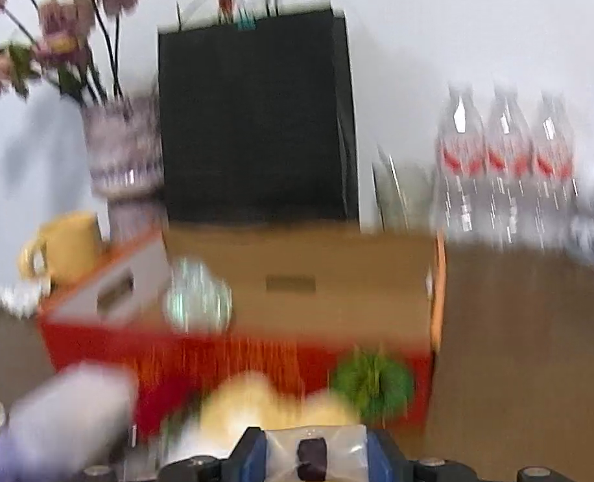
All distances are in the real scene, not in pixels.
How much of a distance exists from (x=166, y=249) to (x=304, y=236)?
171 mm

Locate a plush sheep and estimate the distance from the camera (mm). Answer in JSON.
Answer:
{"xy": [277, 410], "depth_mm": 259}

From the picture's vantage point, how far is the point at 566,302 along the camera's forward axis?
473 mm

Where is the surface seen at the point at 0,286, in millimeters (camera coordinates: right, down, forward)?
(-706, 79, 993)

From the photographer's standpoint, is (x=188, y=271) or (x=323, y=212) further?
(x=323, y=212)

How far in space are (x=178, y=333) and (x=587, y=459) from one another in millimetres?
297

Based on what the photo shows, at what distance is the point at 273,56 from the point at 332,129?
12.1 cm

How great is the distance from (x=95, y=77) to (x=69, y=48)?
0.079 meters

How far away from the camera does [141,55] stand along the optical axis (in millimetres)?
727

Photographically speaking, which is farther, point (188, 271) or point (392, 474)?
point (188, 271)

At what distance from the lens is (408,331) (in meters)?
0.437

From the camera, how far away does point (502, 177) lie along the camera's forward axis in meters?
0.597

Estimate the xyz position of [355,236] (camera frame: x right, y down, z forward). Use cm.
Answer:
(6.2, -0.5, 51.4)

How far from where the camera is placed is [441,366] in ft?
1.243

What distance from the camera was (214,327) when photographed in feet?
1.410

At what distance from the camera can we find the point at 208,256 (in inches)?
22.09

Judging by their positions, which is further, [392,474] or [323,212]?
[323,212]

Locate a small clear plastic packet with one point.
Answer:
(316,455)

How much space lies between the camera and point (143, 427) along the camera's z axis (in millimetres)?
289
